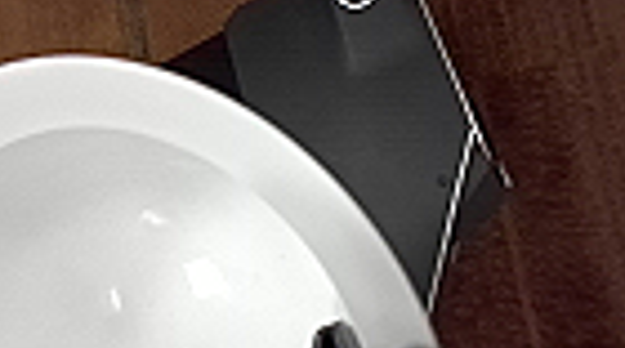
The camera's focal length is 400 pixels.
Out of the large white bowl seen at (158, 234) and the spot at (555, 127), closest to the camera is the large white bowl seen at (158, 234).
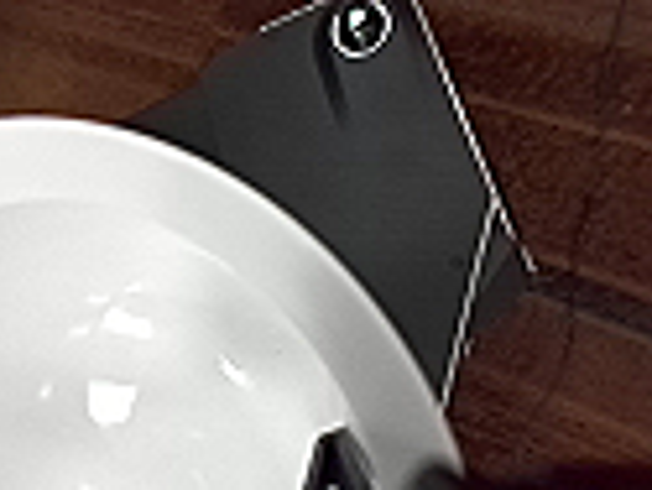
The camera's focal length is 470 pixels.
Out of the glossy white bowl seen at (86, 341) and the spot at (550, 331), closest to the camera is the glossy white bowl seen at (86, 341).
